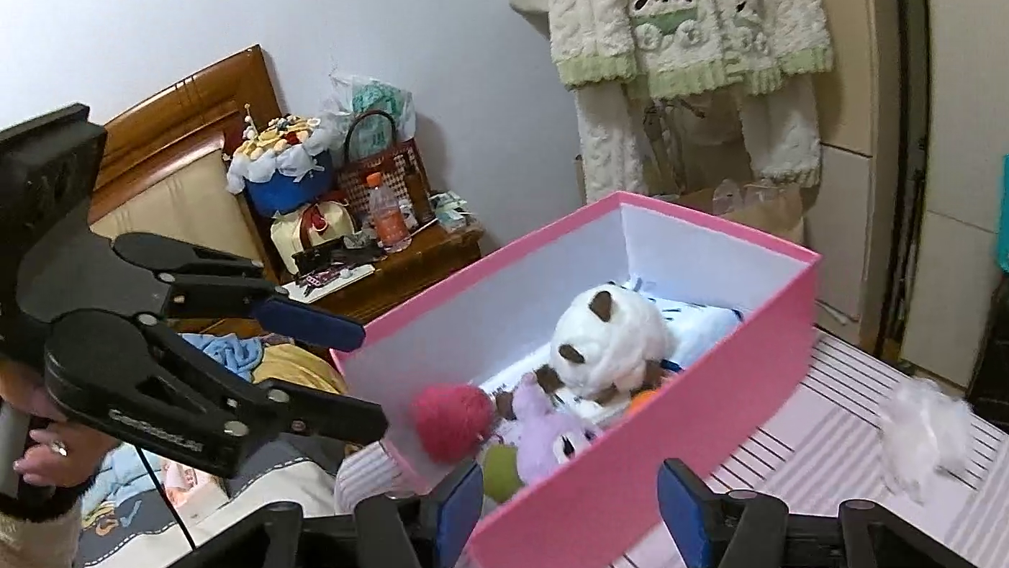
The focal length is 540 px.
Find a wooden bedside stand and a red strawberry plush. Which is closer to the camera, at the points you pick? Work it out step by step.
Wooden bedside stand: pixel (388, 263), depth ~ 103.5 cm
Red strawberry plush: pixel (453, 421), depth ~ 37.8 cm
Depths: 37.8 < 103.5
Answer: red strawberry plush
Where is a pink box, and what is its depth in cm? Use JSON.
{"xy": [741, 343], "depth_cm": 29.1}
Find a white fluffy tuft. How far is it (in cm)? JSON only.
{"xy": [924, 429], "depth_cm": 28.5}
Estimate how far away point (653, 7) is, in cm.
74.9
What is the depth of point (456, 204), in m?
1.211
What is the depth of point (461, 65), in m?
1.250
